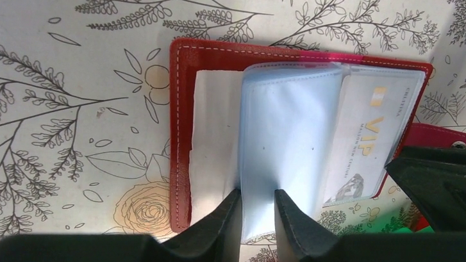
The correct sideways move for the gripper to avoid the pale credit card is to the left.
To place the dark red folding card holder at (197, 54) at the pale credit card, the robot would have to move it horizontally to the right in the image.
